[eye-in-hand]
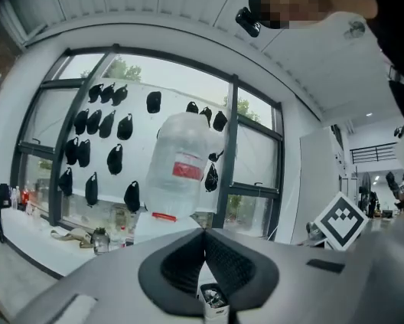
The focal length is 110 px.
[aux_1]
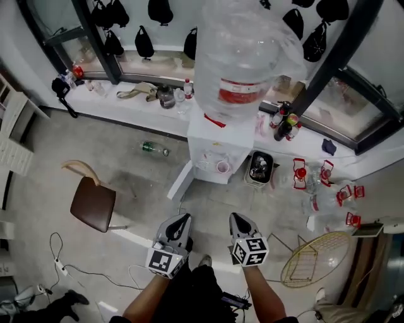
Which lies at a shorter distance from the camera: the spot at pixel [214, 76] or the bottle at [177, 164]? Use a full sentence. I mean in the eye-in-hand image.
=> Checking the spot at pixel [214, 76] against the bottle at [177, 164], the one with less depth is the bottle at [177, 164].
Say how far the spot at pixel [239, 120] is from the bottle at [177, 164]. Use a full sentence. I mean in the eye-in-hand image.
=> The Euclidean distance from the spot at pixel [239, 120] to the bottle at [177, 164] measures 113 centimetres.
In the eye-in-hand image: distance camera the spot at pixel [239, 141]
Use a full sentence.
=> The camera sees the spot at pixel [239, 141] at a depth of 131 centimetres.
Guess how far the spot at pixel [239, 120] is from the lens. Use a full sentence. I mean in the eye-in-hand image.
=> The distance from the camera to the spot at pixel [239, 120] is 131 centimetres.
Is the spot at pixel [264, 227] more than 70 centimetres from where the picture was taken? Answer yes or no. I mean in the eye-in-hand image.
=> yes
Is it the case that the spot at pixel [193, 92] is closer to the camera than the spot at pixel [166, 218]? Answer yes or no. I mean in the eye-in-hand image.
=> no
